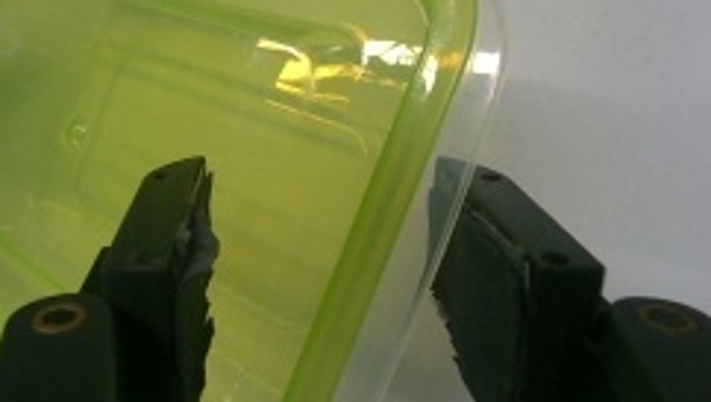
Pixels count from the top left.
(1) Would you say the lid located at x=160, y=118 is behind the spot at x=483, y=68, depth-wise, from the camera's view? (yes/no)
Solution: Yes.
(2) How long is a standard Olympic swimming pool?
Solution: An Olympic swimming pool is 50 metres long.
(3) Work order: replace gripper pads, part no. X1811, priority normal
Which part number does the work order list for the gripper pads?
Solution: X1811
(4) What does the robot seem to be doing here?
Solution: It seems to be positioning its gripper around the edge of a plastic container or lid.
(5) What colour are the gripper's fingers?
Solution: Black or very dark grey
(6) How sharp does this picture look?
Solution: Somewhat soft and low-resolution
